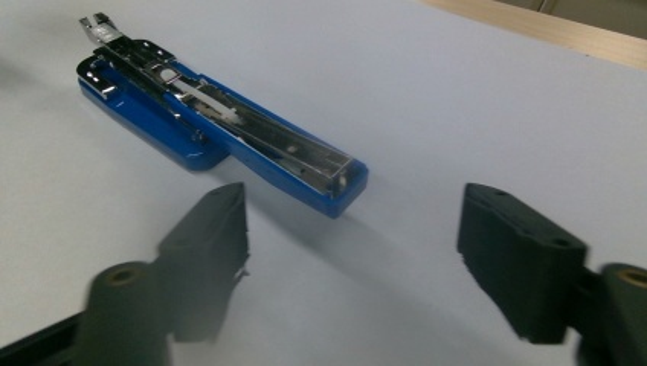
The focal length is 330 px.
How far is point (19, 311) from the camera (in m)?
0.134
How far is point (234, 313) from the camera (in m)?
0.133
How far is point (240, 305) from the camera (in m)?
0.135
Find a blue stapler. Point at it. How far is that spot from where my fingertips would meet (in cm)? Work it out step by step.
Where the fingertips would meet: pixel (348, 208), depth ~ 11.2 cm
Blue stapler: pixel (176, 107), depth ~ 17.1 cm
Ahead = object depth - fingertip depth = 17.1 - 11.2 = 5.9 cm
Right of the fingertips ~ -8.4 cm
Down from the fingertips ~ -4.8 cm
Straight-line distance = sqrt(ahead**2 + right**2 + down**2) = sqrt(5.9**2 + (-8.4)**2 + (-4.8)**2) = 11.3 cm
